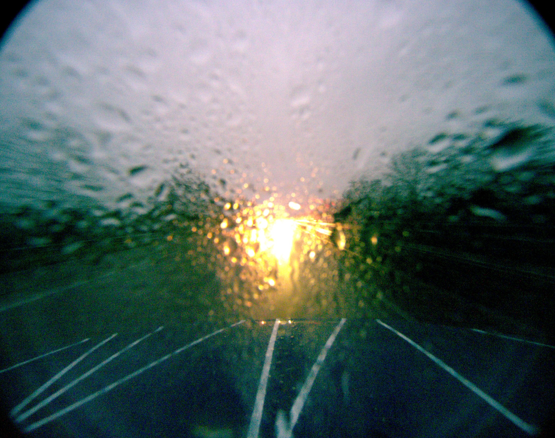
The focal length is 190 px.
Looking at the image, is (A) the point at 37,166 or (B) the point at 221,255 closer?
(B) the point at 221,255

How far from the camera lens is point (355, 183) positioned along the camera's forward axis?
148 ft

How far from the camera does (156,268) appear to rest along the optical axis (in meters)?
7.16

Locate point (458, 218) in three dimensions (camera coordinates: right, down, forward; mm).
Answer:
(19660, -343, 21297)

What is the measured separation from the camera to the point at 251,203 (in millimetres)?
63318

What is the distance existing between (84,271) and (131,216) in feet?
136

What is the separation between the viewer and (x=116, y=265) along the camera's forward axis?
26.2 feet

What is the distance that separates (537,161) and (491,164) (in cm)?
291

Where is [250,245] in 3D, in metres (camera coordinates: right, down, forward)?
(-1.83, 1.58, 12.71)

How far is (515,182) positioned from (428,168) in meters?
11.3

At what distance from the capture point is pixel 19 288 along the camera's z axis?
5407 millimetres

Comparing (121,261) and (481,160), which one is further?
(481,160)

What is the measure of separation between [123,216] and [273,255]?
44608 millimetres

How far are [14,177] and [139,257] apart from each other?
22.9 ft

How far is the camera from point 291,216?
2475 inches

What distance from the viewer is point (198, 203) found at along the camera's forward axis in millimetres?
35318

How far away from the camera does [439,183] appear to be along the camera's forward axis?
80.3 ft

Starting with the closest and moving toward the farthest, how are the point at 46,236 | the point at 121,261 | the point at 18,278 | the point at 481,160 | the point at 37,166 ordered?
the point at 18,278, the point at 121,261, the point at 37,166, the point at 481,160, the point at 46,236

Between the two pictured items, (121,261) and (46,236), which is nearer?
(121,261)

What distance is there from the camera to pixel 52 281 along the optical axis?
19.3ft

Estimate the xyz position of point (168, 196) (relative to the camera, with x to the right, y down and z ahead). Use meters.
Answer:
(-16.67, -3.77, 29.44)

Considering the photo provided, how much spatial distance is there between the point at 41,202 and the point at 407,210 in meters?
40.2

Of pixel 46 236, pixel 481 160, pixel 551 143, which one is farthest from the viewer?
pixel 46 236
